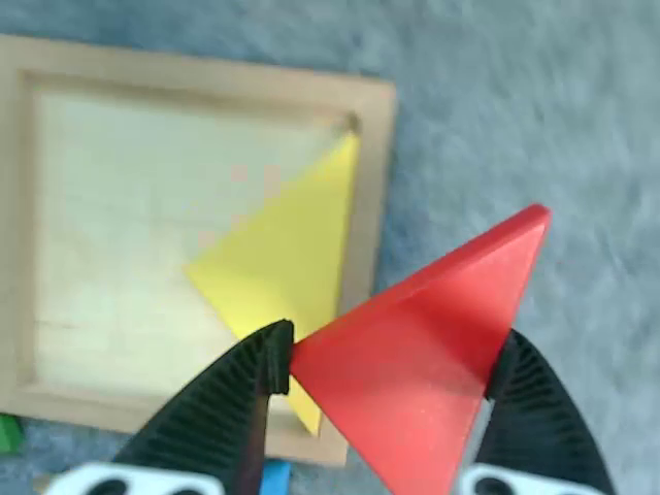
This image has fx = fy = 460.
Depth to pixel (642, 150), please. -> About 144 mm.
Find the distance between pixel (106, 428) and the camera. -> Estimated at 157 mm.
For this image, determine the depth of the red triangle at (433, 330). -> 108 mm or so.
Need depth of pixel (98, 449) from the camera. -> Looks like 168 mm.
What's the depth of pixel (454, 64) in this frame? -> It's roughly 142 mm from the lens.
What is the distance between the camera and pixel (501, 156)? -> 146 mm from the camera.
How far are the red triangle at (433, 330) and pixel (98, 449) from each other? -> The distance is about 135 mm.
Guess how far pixel (282, 425) is from the lens. -> 153 mm from the camera.
